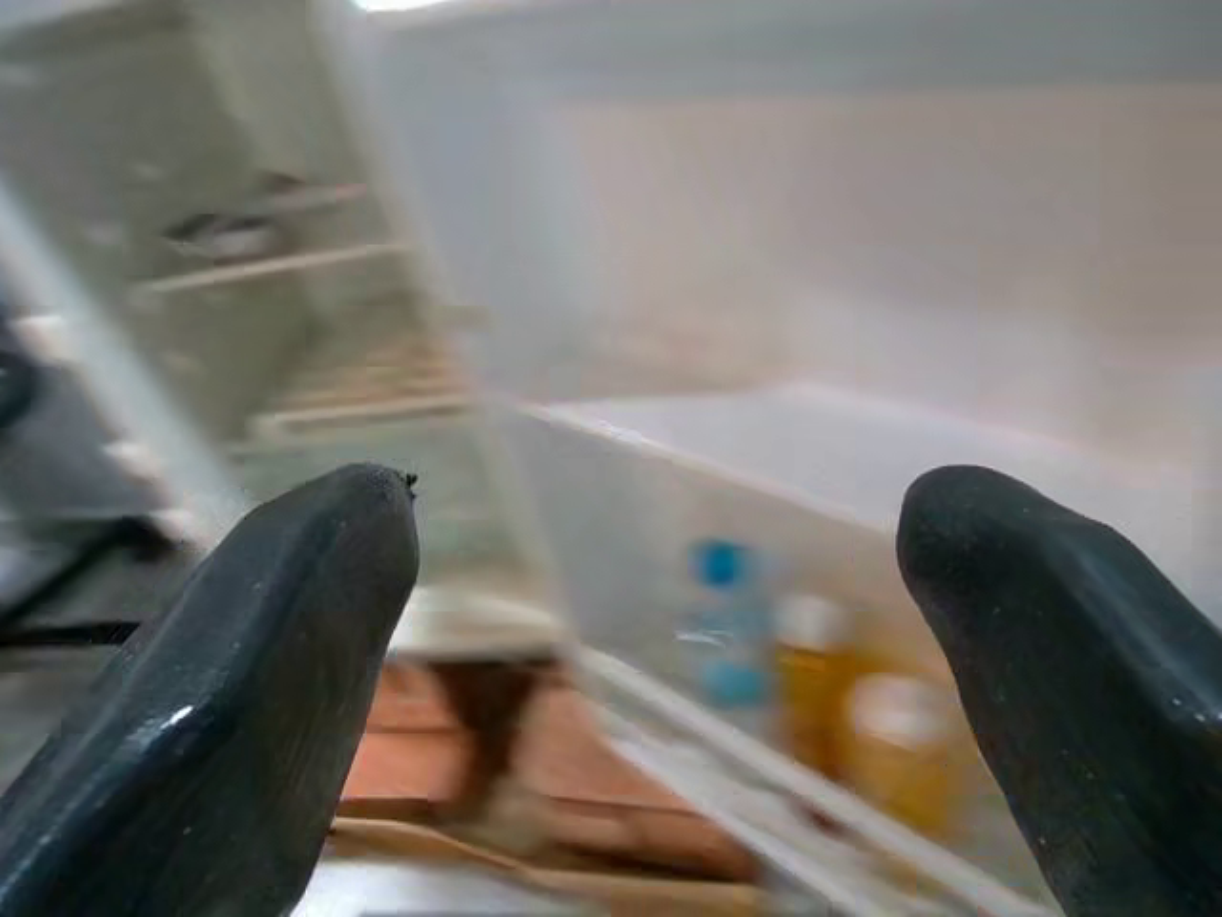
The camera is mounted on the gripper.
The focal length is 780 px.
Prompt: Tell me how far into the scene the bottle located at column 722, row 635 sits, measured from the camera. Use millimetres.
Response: Maybe 497 millimetres.

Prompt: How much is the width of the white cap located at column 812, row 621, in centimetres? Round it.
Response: My estimate is 3 centimetres.

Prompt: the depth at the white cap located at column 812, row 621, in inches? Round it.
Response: That's 18 inches.

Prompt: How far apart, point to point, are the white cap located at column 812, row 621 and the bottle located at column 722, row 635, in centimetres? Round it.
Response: It comes to 7 centimetres.

